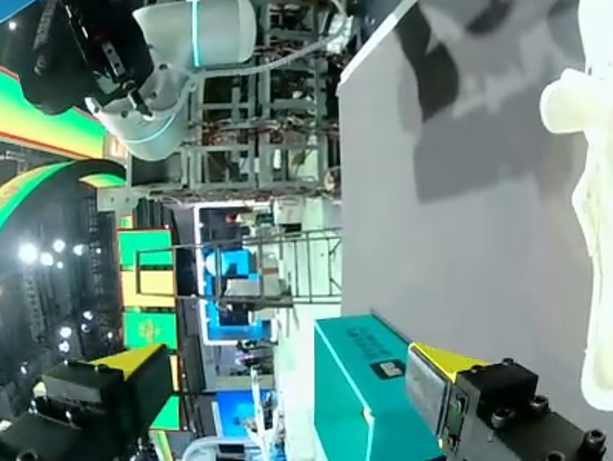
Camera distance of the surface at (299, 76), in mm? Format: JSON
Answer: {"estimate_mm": 2547}
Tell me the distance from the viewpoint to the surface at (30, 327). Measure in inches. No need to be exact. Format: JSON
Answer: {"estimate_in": 139}
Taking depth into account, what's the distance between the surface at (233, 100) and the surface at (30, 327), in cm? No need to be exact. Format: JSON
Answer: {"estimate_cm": 466}
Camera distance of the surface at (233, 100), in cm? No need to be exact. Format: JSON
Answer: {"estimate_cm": 227}
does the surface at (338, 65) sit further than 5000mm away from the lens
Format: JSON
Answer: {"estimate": false}
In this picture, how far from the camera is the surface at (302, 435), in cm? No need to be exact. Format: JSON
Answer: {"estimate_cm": 457}
